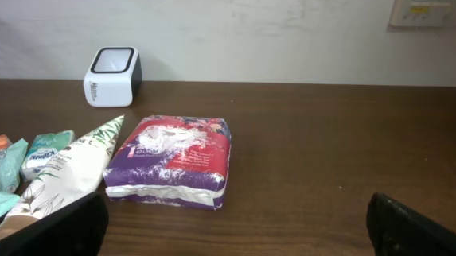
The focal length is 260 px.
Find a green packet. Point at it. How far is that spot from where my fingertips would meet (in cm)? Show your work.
Where the fingertips would meet: at (233, 206), depth ≈ 9.5 cm
Green packet: at (49, 143), depth ≈ 35.6 cm
Ahead = object depth − fingertip depth = 35.6 − 9.5 = 26.1 cm
Right of the fingertips ≈ -25.6 cm
Down from the fingertips ≈ 0.9 cm
Total distance = √(ahead² + right² + down²) = √(26.1² + (-25.6)² + 0.9²) = 36.6 cm
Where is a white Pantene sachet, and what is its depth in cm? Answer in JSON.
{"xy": [69, 179], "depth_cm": 29.0}
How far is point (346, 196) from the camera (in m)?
0.320
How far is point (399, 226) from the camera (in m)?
0.076
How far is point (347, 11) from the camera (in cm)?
55.3
